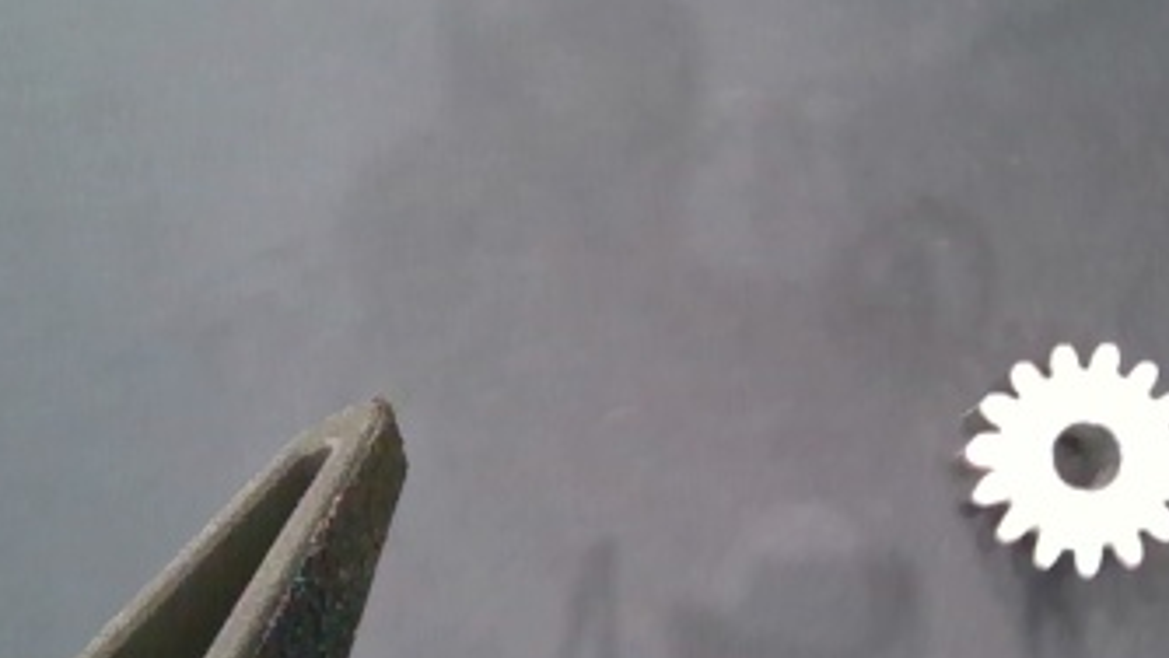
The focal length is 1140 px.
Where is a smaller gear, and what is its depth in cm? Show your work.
Location: (1083, 456)
Endpoints: (1011, 379), (1156, 541)
Span in pixels = √((1156 - 1011)² + (541 - 379)²) = 217 px
Physical span ≈ 4.7 cm
Distance from the camera = focal length × physical span / span in pixels = 1140 × 4.7 / 217 = 24.7 cm
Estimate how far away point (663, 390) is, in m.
0.28
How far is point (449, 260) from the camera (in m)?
0.28
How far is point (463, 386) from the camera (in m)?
0.28
